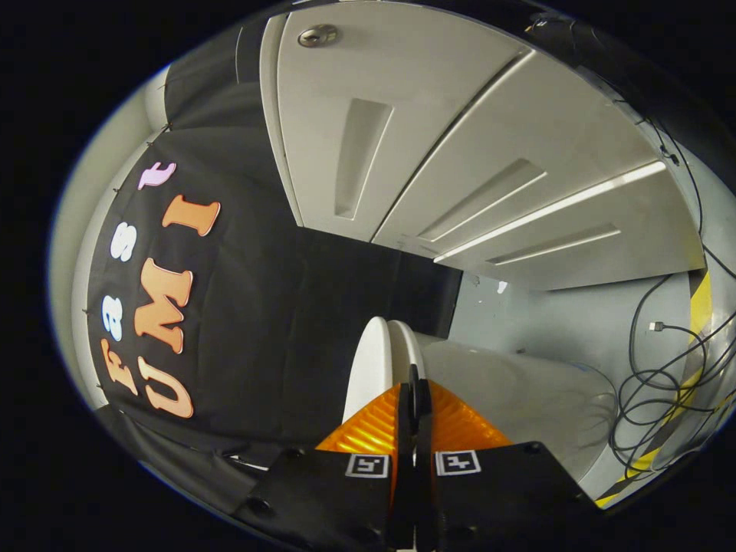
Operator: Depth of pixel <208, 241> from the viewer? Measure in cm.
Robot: 87.7 cm.
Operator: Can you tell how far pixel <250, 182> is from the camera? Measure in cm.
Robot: 92.5 cm.
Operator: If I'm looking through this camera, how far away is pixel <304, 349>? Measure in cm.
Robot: 97.6 cm.
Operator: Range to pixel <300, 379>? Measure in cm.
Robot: 97.1 cm.
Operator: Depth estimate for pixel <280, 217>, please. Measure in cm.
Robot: 96.1 cm.
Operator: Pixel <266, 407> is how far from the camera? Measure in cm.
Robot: 92.6 cm.
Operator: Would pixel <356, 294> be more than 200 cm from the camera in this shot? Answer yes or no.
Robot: No.
